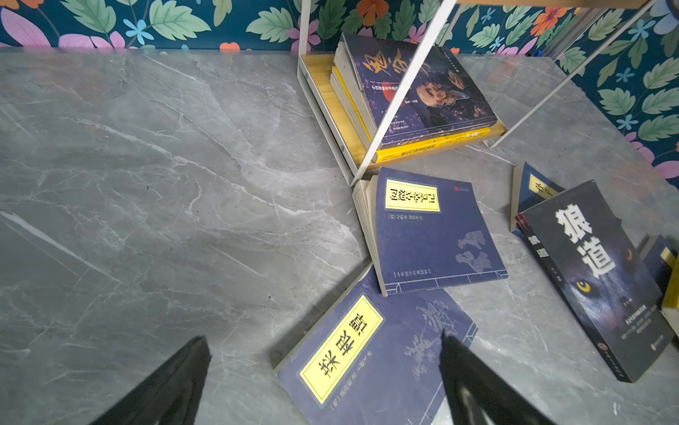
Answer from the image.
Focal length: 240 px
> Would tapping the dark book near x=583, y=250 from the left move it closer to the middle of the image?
no
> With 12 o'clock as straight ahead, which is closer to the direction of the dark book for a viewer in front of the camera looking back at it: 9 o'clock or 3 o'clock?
9 o'clock
